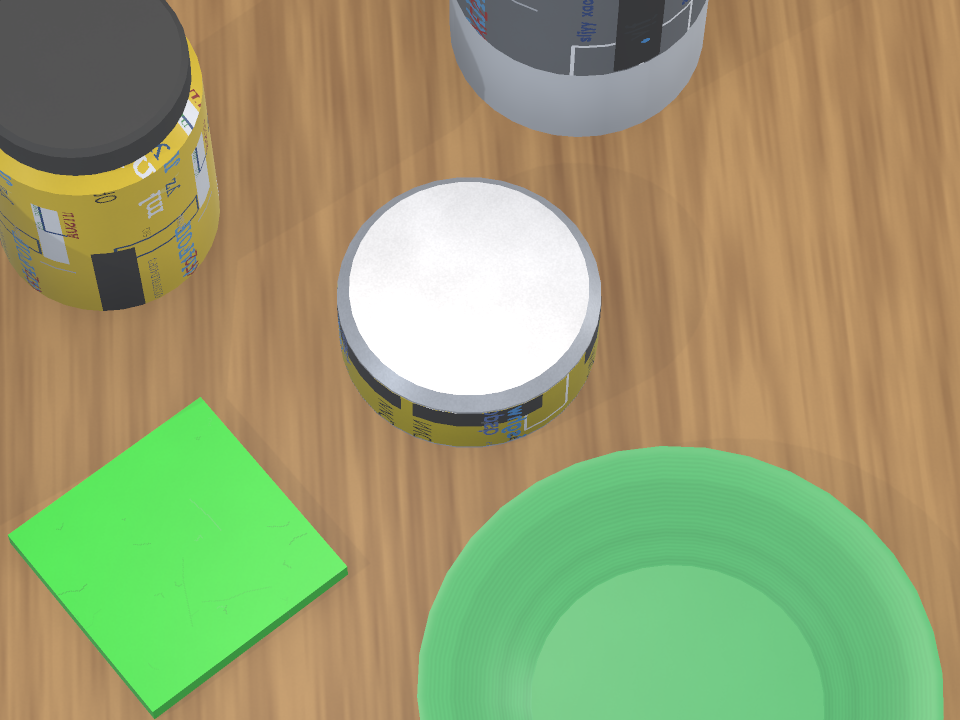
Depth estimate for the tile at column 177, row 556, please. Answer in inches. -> The depth is 39.5 inches.
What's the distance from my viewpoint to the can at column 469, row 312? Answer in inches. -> Around 39.8 inches.
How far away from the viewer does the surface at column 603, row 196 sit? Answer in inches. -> About 42.1 inches.
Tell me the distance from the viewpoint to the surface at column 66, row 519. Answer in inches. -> 39.8 inches, roughly.
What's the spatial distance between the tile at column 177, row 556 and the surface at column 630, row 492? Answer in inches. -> Close to 5.7 inches.
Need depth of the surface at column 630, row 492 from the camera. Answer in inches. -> Roughly 39.7 inches.
